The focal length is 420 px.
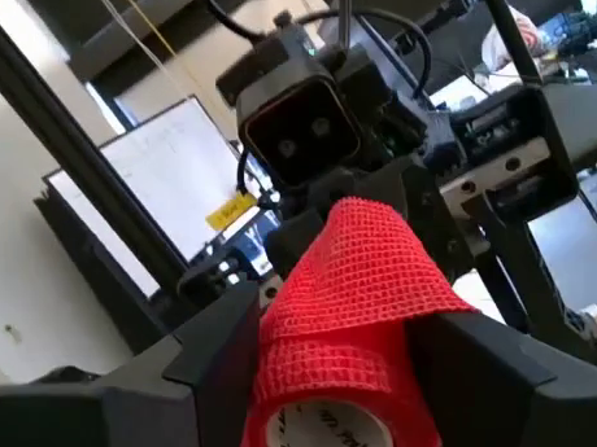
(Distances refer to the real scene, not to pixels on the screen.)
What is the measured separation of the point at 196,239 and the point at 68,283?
3.132 feet

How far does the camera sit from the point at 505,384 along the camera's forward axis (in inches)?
2.46

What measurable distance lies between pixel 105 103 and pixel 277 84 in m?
3.507

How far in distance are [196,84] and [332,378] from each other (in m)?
3.353

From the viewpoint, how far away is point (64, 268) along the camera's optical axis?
2888 millimetres

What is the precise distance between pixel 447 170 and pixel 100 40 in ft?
11.558

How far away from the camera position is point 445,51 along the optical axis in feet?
9.802

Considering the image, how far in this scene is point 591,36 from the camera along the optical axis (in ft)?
6.842

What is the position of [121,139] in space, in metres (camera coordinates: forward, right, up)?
(2.645, -1.126, 0.536)

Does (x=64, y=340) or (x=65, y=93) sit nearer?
(x=64, y=340)

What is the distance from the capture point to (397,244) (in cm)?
10.6

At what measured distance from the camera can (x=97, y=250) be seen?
247.1cm

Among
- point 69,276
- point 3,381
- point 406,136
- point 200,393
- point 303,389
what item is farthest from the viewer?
point 69,276

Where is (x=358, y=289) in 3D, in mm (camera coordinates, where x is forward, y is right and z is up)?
(97, 14, -15)

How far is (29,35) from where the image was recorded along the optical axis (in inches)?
117.92

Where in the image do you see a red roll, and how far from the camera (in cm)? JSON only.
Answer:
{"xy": [347, 277], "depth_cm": 10.1}

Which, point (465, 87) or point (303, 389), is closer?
point (303, 389)

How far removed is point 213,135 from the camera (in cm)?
310.5
